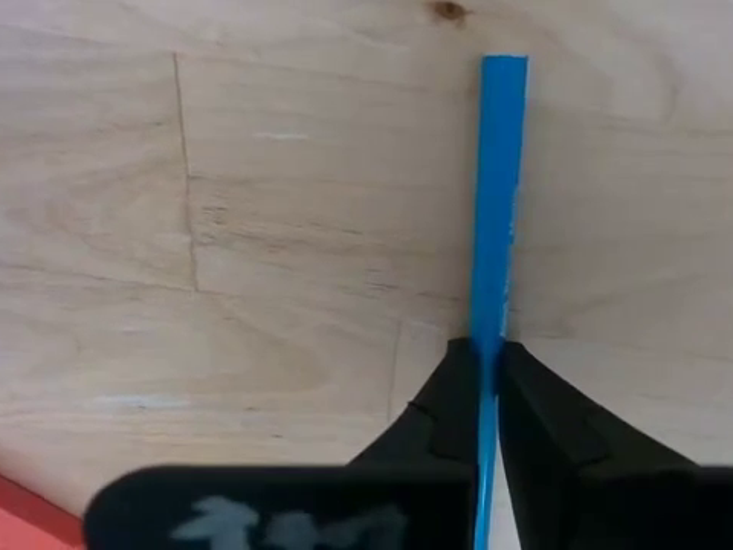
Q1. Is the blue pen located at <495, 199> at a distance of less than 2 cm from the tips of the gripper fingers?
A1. no

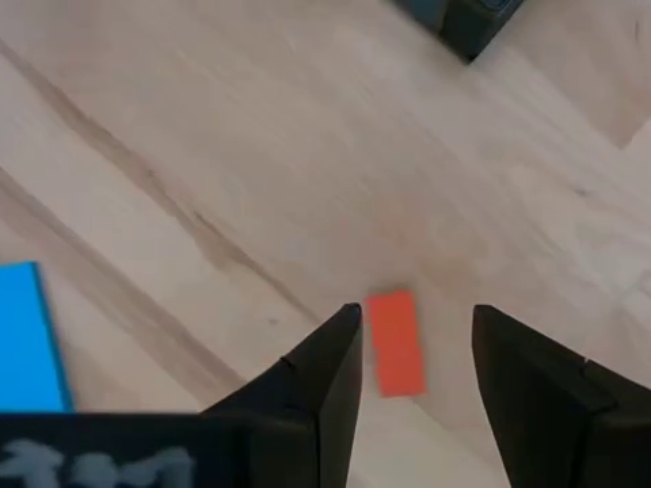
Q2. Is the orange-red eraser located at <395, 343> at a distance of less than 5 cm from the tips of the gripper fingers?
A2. no

